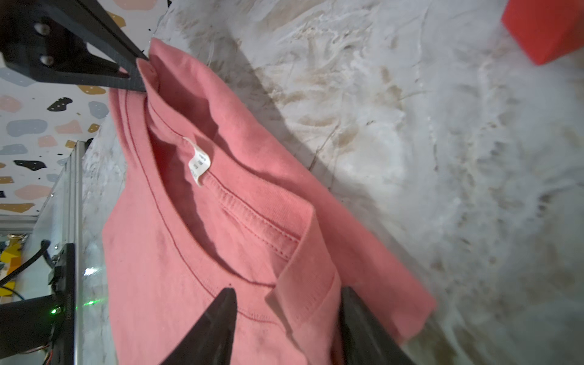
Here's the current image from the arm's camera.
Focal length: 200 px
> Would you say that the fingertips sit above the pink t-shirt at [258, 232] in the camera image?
no
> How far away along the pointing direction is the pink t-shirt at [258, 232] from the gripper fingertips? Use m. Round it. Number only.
0.04
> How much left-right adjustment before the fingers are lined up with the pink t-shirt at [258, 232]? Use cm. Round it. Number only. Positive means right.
-2
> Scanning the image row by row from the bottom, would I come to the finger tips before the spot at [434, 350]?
no
